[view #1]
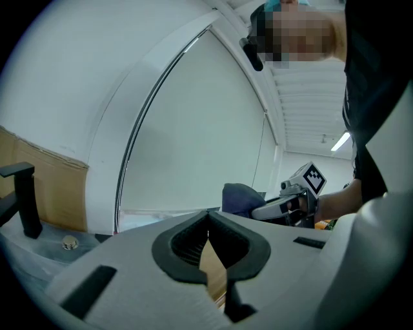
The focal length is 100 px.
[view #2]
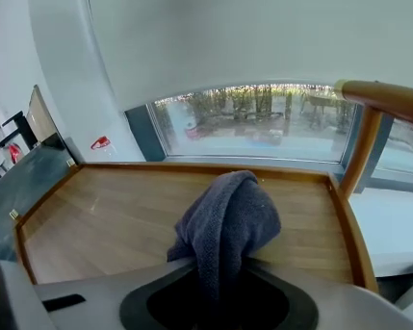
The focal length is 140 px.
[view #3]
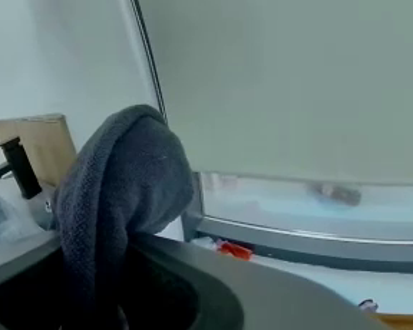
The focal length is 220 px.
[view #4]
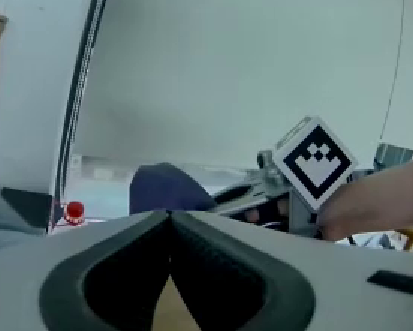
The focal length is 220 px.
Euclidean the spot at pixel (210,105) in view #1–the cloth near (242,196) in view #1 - 0.781 m
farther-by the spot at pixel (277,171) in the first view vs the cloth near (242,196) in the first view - 2.644 m
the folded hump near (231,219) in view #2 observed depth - 0.091 m
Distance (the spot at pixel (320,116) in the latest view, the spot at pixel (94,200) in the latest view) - 0.949 m
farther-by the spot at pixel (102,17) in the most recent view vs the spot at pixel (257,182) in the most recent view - 0.083 m
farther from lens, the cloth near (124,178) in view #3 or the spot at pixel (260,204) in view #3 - the spot at pixel (260,204) in view #3
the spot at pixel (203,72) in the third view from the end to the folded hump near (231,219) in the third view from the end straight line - 0.393 m
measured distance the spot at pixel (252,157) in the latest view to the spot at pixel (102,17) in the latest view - 0.606 m
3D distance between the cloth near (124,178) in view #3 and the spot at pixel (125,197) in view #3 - 0.009 m
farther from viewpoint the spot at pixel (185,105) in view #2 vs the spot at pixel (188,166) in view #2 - the spot at pixel (185,105) in view #2
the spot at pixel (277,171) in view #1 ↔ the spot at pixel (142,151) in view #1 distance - 3.654 m
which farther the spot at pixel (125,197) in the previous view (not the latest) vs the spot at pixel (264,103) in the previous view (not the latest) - the spot at pixel (264,103) in the previous view (not the latest)
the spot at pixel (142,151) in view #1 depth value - 0.461 m
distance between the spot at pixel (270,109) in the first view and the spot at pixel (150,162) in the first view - 2.460 m
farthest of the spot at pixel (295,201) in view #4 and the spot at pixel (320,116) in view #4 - the spot at pixel (320,116) in view #4
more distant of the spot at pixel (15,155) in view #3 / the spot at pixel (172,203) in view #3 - the spot at pixel (15,155) in view #3
